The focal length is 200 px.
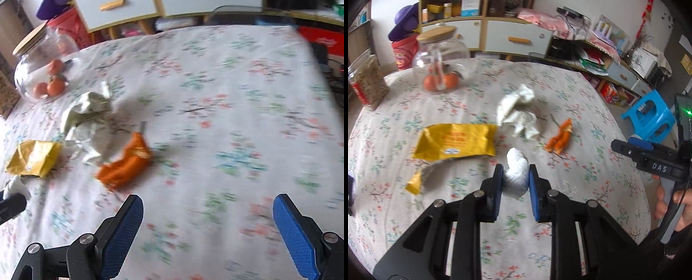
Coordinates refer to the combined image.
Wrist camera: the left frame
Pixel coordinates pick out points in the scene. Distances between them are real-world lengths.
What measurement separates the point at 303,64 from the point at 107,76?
308 mm

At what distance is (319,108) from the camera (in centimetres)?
19.1

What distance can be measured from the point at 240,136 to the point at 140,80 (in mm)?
171

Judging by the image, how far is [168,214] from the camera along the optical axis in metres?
0.180

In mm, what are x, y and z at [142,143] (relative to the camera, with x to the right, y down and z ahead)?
(-30, 3, 205)

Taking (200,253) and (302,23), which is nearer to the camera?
(200,253)

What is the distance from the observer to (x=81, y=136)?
0.230 m

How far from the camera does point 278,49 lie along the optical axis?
258 mm

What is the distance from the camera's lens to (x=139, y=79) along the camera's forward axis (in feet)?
0.970

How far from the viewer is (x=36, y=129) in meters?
0.310

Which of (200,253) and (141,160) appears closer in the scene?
(200,253)

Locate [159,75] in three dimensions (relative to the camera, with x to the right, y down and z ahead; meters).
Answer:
(-0.020, -0.094, 0.288)

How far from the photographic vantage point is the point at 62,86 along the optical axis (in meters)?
0.333

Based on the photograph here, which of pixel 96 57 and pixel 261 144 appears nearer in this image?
pixel 261 144

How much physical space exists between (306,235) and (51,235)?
0.259 m

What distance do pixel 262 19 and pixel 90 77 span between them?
624 millimetres

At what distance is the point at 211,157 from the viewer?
19.9 centimetres

